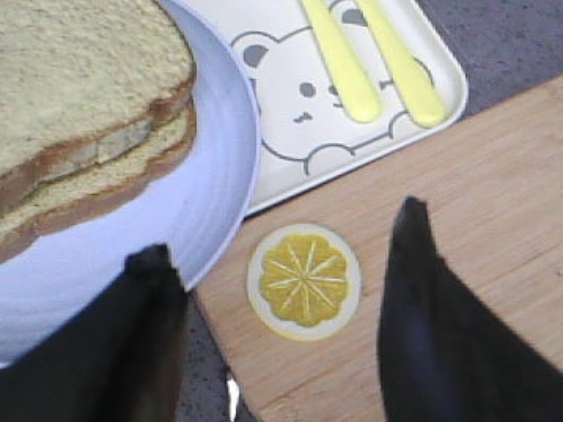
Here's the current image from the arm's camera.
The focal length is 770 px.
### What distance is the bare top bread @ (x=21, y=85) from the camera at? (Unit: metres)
0.352 metres

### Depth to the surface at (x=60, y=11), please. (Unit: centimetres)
38.2 centimetres

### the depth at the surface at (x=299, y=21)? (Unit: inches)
18.2 inches

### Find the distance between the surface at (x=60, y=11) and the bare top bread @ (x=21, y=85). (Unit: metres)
0.052 metres

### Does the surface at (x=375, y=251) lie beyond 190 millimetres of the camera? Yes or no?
Yes

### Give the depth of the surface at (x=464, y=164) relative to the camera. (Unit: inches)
16.6 inches

